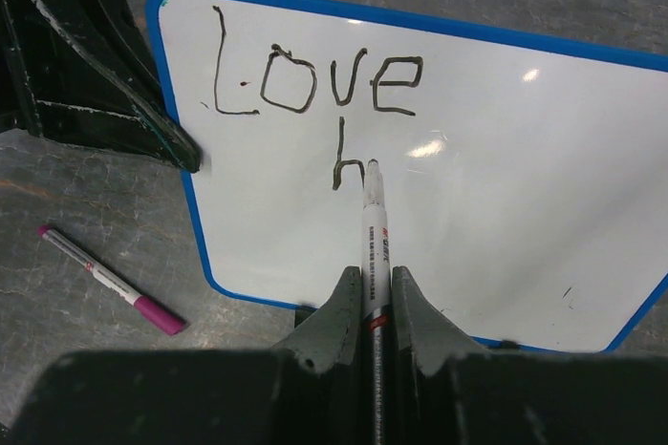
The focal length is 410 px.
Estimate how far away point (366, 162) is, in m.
0.221
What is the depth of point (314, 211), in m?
0.246
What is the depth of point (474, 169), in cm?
21.5
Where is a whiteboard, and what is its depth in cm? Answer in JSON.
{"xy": [578, 154], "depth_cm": 20.2}
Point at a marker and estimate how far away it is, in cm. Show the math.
Pixel: (159, 316)
Opposite edges: (38, 230), (180, 330)
Span in pixels = √((180 - 38)² + (330 - 230)²) = 174 px
Actual span ≈ 14.2 cm
Depth = focal length · actual span / span in pixels = 410 · 14.2 / 174 = 33.5 cm
